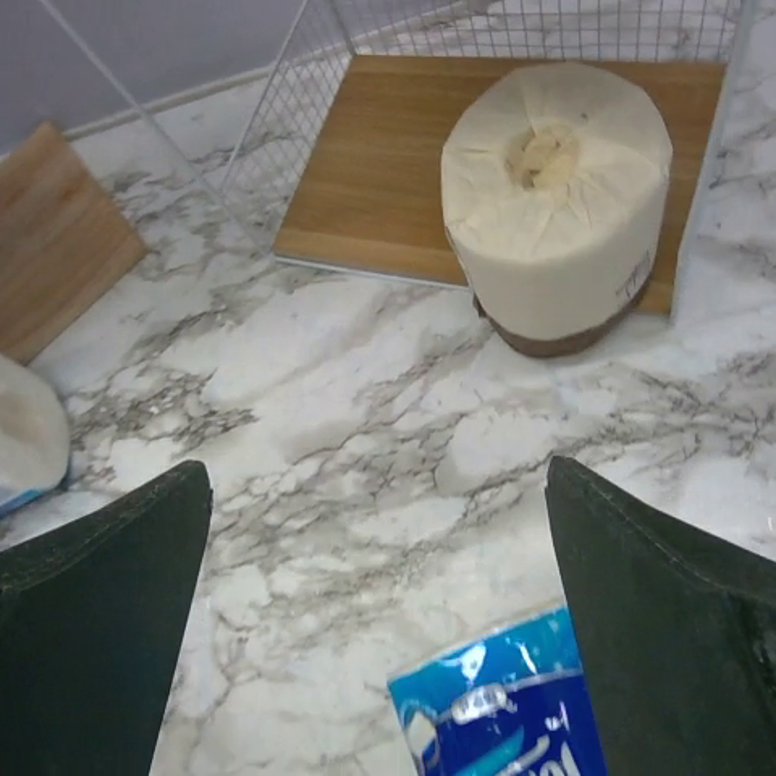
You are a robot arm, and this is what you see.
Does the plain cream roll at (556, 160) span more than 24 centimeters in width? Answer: no
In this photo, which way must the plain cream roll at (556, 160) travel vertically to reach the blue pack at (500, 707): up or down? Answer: down
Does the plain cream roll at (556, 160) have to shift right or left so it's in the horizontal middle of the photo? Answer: left
